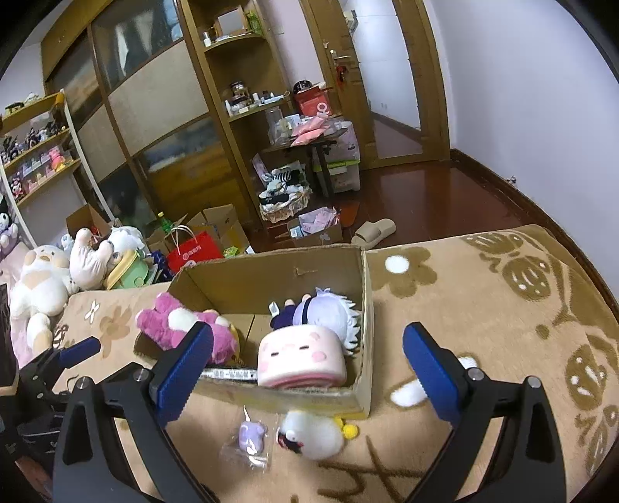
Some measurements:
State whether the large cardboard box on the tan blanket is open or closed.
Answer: open
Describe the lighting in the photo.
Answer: The room is evenly lit, with enough light to see the objects clearly.
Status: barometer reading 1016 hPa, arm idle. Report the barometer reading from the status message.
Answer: The barometer reading is 1016 hPa.
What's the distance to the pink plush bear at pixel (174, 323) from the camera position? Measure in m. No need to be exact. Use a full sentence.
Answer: From the lens, the pink plush bear at pixel (174, 323) is about 0.22 meters away.
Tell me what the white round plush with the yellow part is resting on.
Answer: It is resting on the tan patterned blanket, in front of the cardboard box.
